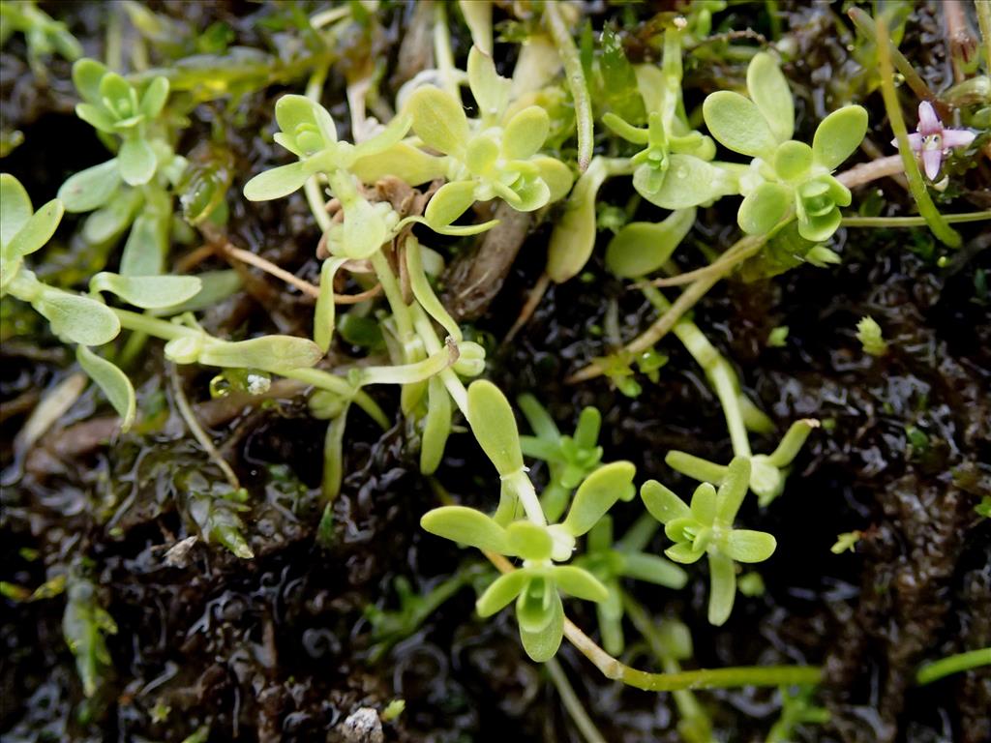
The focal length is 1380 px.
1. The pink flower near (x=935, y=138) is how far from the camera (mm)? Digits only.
82
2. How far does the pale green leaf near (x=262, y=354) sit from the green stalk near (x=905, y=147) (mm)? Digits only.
40
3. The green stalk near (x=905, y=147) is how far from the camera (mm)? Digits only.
80
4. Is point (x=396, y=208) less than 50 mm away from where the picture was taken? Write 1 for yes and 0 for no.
0
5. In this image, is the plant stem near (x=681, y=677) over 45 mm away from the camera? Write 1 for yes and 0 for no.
1
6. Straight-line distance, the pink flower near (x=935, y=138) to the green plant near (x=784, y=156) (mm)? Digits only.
11
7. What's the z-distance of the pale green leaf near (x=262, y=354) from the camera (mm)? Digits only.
84
